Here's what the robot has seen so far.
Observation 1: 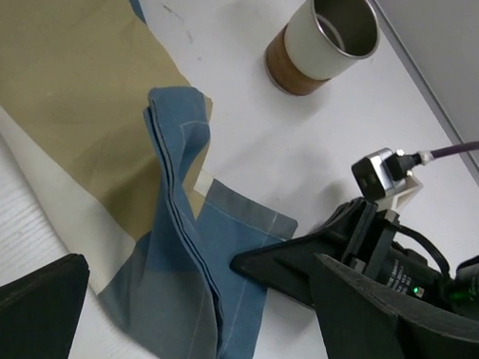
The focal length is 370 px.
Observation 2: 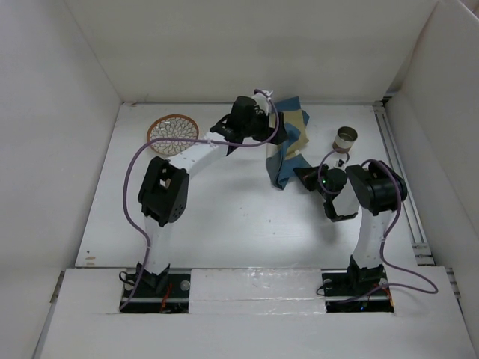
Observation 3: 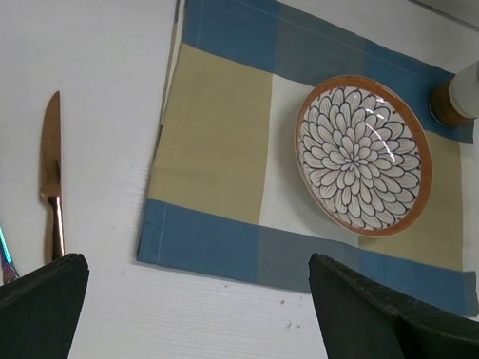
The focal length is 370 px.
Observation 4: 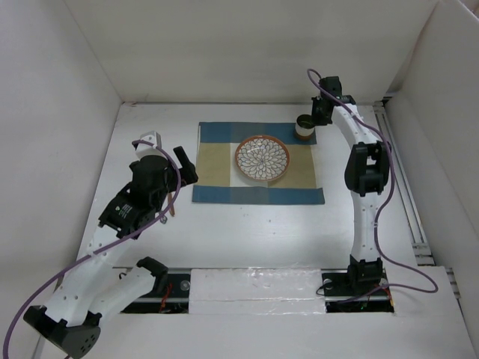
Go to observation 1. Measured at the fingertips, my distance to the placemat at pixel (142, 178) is 0.144 m.
